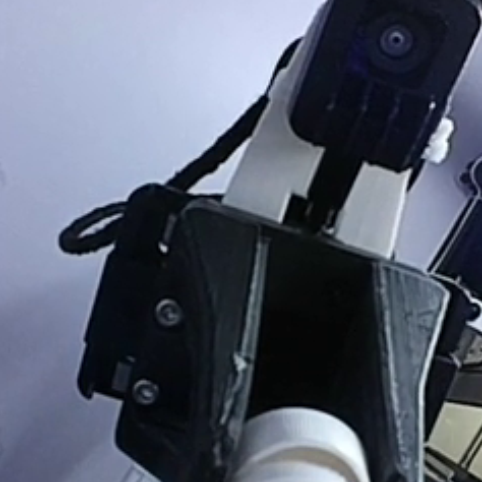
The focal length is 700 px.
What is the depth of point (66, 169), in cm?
73.3
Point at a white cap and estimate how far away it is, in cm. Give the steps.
Pixel: (287, 430)
Endpoints: (242, 439), (367, 467)
Size in pixels = √((367 - 242)² + (467 - 439)²) = 128 px
Real size ≈ 2.2 cm
Distance = focal length · real size / size in pixels = 700 · 2.2 / 128 = 12.0 cm
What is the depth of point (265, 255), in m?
0.161
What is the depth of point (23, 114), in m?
0.711
